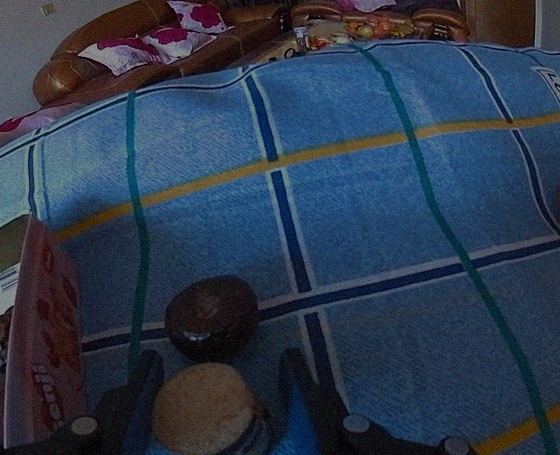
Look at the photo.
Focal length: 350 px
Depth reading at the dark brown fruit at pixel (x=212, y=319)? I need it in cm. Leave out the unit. 11.9
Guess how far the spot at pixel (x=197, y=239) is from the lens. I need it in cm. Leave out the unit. 17.6
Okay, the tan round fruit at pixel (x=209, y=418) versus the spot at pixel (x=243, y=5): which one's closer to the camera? tan round fruit at pixel (x=209, y=418)
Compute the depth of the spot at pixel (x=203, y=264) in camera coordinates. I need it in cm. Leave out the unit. 16.7
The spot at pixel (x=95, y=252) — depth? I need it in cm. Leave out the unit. 18.0
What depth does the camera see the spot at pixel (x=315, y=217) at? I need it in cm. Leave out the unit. 17.6
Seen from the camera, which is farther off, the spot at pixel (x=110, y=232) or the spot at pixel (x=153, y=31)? spot at pixel (x=153, y=31)
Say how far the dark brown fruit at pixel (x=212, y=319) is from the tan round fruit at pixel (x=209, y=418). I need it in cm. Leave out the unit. 4.0
